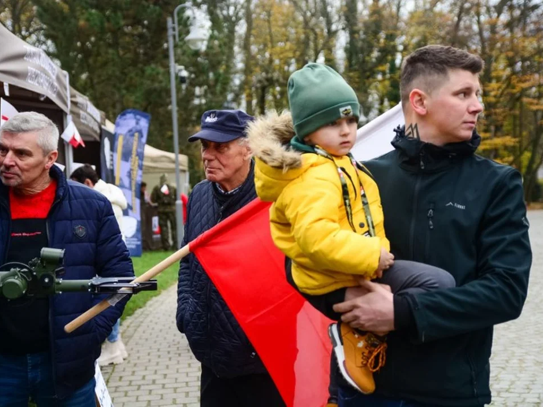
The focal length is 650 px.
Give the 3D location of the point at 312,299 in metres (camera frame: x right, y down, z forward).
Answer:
(0.14, 0.32, 2.17)

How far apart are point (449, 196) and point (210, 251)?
4.55 feet

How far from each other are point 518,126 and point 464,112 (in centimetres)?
4369

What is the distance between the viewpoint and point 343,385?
7.22 feet

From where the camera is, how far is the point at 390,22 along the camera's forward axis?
35504 mm

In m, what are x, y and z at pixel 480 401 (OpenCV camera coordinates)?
(0.66, 0.62, 2.04)

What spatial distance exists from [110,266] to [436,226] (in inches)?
68.3

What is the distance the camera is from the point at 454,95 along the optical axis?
2083 mm

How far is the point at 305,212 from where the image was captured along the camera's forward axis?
1.99m

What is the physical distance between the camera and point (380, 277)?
6.70 ft

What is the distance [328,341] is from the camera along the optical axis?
3.06 metres

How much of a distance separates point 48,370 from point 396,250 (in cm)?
175

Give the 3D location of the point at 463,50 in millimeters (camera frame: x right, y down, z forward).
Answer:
(660, -526, 2236)

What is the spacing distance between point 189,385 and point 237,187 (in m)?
3.58

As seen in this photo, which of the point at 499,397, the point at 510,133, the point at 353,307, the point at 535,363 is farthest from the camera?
the point at 510,133

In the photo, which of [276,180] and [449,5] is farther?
[449,5]

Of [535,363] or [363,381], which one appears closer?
[363,381]

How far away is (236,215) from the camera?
3.11m

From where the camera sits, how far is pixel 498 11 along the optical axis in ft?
111

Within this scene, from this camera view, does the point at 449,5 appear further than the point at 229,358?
Yes

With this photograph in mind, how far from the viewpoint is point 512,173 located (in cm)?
205

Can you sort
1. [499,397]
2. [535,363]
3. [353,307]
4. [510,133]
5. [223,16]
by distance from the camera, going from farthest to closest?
1. [510,133]
2. [223,16]
3. [535,363]
4. [499,397]
5. [353,307]

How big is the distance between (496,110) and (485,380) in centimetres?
3627
